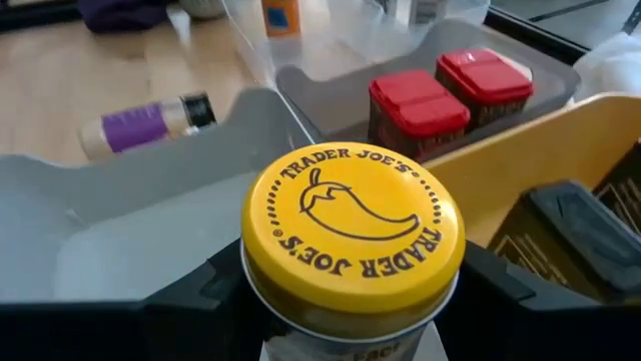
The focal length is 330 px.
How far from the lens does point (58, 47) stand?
577 mm

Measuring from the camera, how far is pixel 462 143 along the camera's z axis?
0.209 m

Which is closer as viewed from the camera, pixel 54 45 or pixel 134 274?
pixel 134 274

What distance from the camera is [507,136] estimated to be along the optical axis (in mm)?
188

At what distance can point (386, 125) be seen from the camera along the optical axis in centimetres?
23.2

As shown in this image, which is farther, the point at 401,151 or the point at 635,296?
the point at 401,151

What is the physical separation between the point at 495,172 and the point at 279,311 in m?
0.191

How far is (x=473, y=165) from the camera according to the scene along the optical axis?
0.632 ft

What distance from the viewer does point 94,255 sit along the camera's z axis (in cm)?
25.3

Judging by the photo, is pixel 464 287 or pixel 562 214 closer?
pixel 464 287

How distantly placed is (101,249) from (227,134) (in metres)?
0.137

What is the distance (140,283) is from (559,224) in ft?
0.875

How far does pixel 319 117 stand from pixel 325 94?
0.022 m

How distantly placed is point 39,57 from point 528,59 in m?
0.724

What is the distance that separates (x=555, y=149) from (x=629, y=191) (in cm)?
4.7

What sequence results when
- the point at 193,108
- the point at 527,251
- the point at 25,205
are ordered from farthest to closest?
the point at 193,108, the point at 25,205, the point at 527,251

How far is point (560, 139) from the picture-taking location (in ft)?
0.711

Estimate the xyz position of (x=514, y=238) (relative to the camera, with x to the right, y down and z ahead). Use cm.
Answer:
(10.9, 3.2, 17.9)

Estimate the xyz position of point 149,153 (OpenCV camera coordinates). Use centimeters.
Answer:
(-12.8, -2.0, 24.6)

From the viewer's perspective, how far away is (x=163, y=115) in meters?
0.301

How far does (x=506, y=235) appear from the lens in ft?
0.606

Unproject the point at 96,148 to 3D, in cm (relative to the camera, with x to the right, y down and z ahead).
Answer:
(-19.5, -2.8, 28.5)

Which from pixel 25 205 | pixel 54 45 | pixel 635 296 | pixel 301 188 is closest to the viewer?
pixel 301 188
